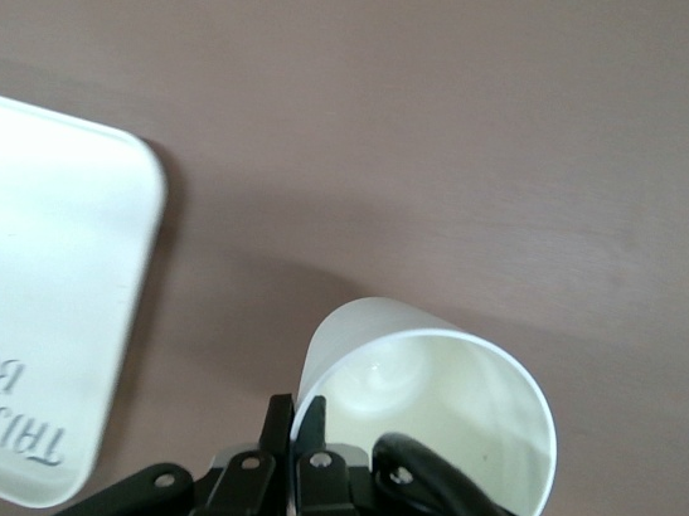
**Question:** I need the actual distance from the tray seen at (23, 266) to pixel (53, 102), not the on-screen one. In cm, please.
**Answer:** 9.7 cm

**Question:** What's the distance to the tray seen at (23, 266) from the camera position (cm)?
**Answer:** 27.7 cm

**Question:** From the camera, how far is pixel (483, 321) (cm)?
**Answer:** 26.2 cm

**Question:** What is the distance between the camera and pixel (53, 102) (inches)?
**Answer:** 10.7 in

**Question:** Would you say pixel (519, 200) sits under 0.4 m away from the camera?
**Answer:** yes

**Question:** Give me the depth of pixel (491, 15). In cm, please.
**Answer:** 25.3 cm

